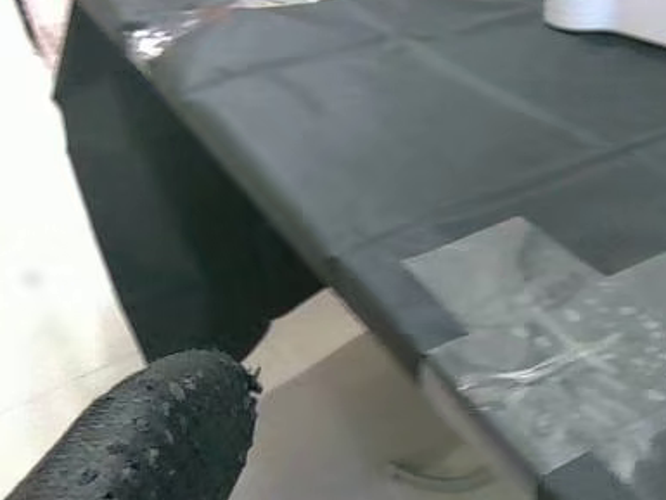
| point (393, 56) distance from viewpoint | 15.4in |
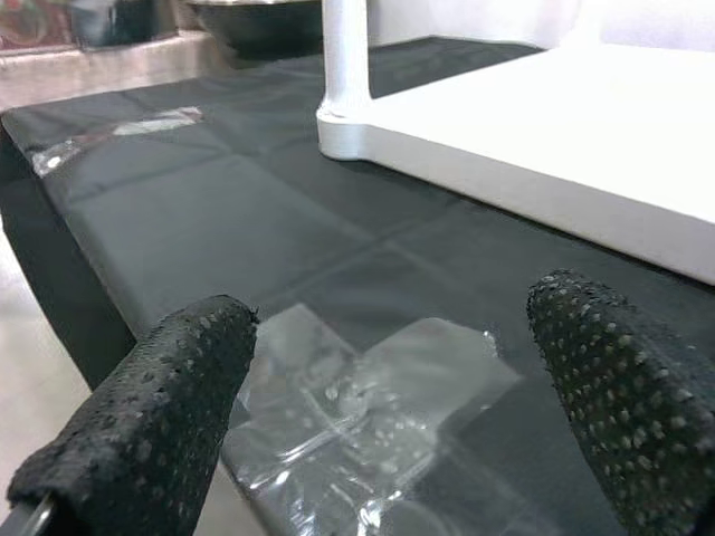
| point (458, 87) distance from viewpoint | 17.0in |
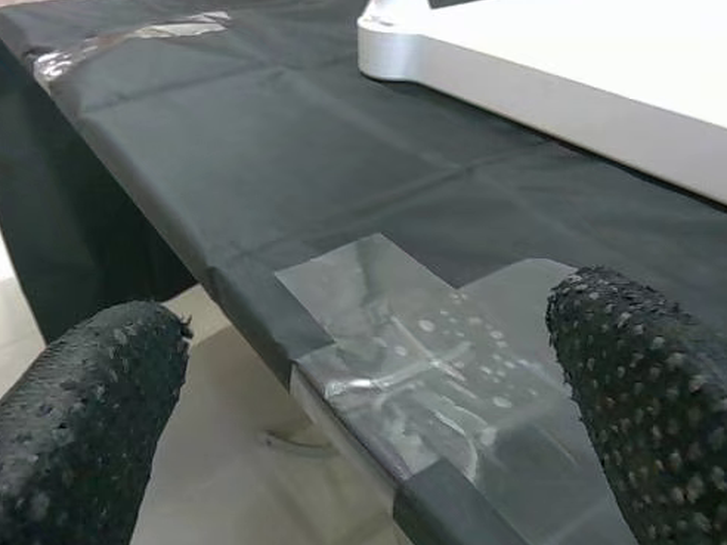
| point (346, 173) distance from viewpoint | 10.9in |
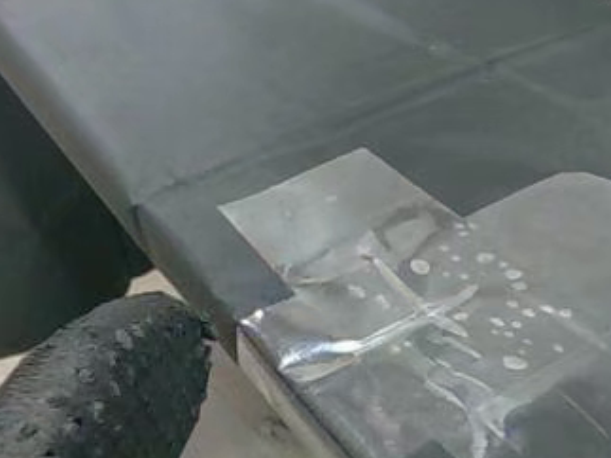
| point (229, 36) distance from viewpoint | 11.5in |
